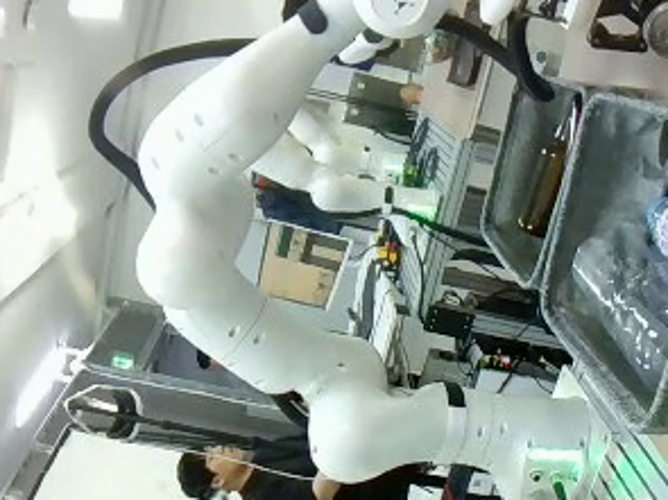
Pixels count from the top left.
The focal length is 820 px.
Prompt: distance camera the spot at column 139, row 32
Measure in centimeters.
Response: 531.8cm

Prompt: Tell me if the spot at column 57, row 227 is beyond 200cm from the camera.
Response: yes

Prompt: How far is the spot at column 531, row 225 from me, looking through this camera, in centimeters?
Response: 105.5cm

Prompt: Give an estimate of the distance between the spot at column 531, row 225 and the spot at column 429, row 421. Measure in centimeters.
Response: 31.4cm

